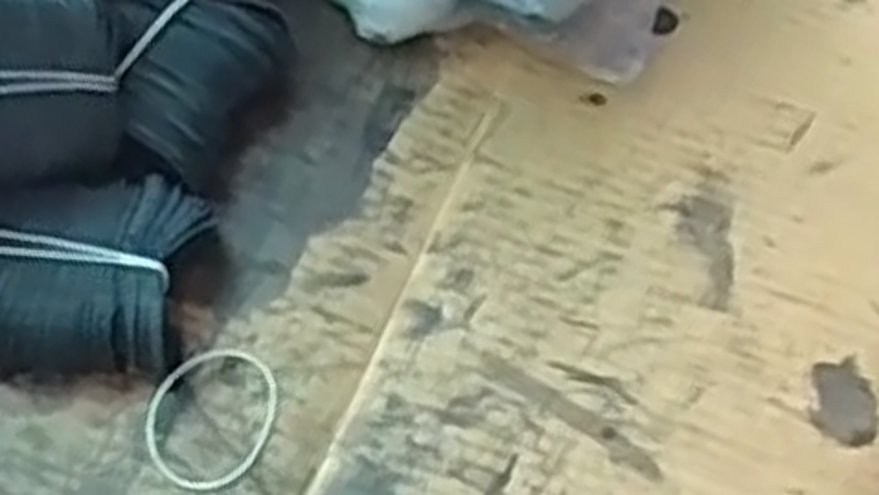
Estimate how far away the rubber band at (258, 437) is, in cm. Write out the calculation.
Opposite edges: (213, 347), (213, 494)
True span ≈ 5.7 cm
Apparent span = 494 − 347 = 147 px
Focal length ≈ 1430 px
Distance = focal length × true span ÷ apparent span = 1430 × 5.7 ÷ 147 = 55.4 cm
